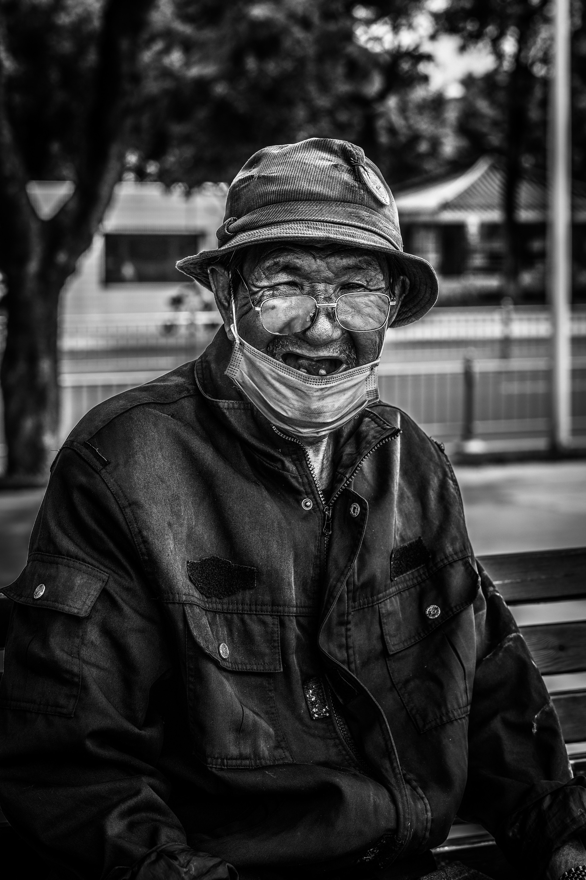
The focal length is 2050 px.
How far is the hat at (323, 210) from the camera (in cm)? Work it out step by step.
Edges: (182, 259), (427, 311)
Actual size ≈ 25.5 cm
Size in pixels = √((427 - 182)² + (311 - 259)²) = 250 px
Distance from the camera = focal length × actual size / size in pixels = 2050 × 25.5 / 250 = 209.1 cm
